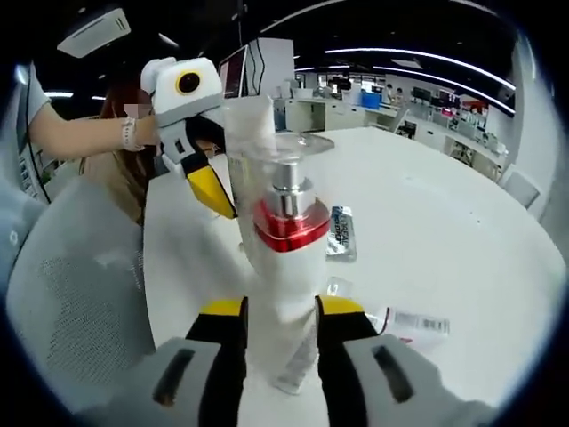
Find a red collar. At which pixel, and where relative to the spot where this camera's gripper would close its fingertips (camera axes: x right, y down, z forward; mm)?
(291, 228), offset (-7, -48, -35)

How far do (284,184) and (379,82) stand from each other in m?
6.328

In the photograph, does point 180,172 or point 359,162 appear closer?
point 180,172

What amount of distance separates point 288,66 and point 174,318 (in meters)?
4.855

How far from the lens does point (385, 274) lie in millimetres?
201

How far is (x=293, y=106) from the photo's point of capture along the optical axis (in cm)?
324.7

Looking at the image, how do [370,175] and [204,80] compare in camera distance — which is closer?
[204,80]

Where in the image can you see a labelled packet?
(418, 322)

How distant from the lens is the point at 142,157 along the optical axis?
0.508 m

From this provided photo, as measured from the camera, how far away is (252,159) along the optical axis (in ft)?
0.279

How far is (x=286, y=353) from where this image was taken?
14.0 centimetres

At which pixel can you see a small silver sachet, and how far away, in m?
(339, 234), 0.262 m

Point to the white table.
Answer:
(444, 231)

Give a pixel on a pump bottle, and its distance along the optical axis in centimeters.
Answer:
[282, 267], 10.7 centimeters

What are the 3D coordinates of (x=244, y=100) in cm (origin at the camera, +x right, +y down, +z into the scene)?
(-2.4, -6.9, 9.8)

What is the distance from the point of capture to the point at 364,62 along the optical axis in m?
3.891

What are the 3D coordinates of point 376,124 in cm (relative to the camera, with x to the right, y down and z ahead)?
(135.8, -129.5, 224.8)

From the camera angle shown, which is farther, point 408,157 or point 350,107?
point 350,107

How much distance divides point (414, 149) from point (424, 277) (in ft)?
2.229

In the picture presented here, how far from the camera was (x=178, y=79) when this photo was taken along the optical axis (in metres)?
0.122

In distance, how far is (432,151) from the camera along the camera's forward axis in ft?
2.097

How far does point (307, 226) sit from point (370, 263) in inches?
6.68
